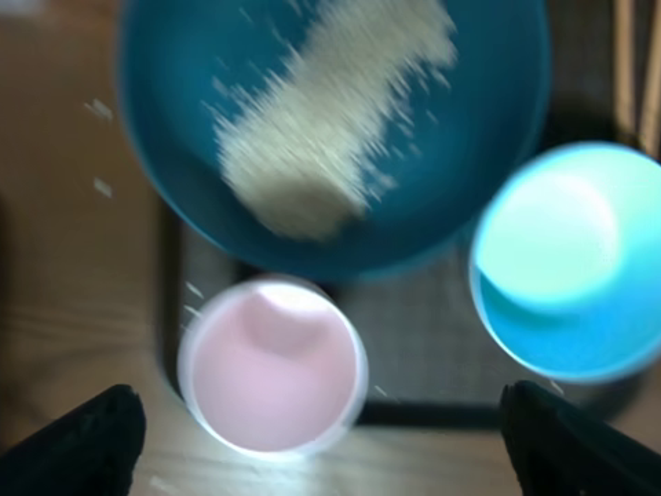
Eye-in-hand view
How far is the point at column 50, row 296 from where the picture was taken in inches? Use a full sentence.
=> The camera's distance to the point at column 50, row 296 comes out to 10.4 inches.
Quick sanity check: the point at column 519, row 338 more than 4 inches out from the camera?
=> Yes
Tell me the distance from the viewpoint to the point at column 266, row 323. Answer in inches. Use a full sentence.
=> The depth of the point at column 266, row 323 is 10.5 inches.
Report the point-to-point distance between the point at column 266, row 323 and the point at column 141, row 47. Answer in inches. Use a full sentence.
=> Measured in 3D, the distance from the point at column 266, row 323 to the point at column 141, row 47 is 6.3 inches.
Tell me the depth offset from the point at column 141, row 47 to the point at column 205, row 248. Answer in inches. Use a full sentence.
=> The difference in camera distance, the point at column 205, row 248 minus the point at column 141, row 47, is 2.1 inches.
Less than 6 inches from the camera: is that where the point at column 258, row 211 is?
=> No
